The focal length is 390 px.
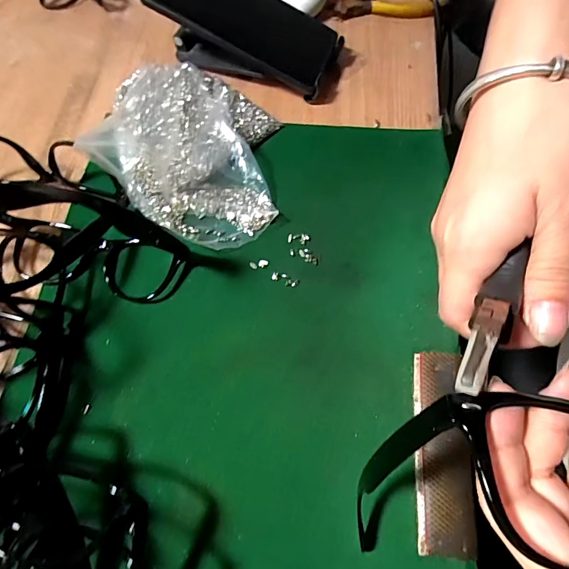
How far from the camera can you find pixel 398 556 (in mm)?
229

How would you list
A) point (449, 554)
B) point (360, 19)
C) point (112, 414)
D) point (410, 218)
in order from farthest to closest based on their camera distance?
point (360, 19), point (410, 218), point (112, 414), point (449, 554)

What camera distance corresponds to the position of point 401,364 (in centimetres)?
27.0

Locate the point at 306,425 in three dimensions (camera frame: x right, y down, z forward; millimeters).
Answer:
(15, 95, 263)

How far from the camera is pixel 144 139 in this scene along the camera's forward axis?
0.326 meters

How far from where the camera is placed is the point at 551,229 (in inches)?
5.70

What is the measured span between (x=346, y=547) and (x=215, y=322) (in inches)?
6.51

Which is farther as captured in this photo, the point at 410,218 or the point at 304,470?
the point at 410,218

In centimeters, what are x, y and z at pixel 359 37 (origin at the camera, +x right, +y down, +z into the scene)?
(7.6, -25.2, 39.8)

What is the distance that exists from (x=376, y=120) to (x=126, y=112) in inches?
8.55

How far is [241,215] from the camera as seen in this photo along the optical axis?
1.041 ft

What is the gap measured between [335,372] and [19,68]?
0.441 m

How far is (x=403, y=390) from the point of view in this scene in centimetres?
26.5

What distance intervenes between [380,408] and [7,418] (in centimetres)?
25.5

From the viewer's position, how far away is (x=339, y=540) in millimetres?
237

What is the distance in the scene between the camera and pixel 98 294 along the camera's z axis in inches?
12.00

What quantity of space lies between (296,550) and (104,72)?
1.462 ft

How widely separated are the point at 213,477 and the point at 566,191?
0.799 feet

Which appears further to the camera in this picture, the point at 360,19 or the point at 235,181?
the point at 360,19

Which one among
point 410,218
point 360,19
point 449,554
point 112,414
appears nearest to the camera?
point 449,554

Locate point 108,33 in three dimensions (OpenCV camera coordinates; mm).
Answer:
(-187, -268, 416)

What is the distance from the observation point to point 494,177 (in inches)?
5.94

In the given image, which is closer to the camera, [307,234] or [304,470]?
[304,470]
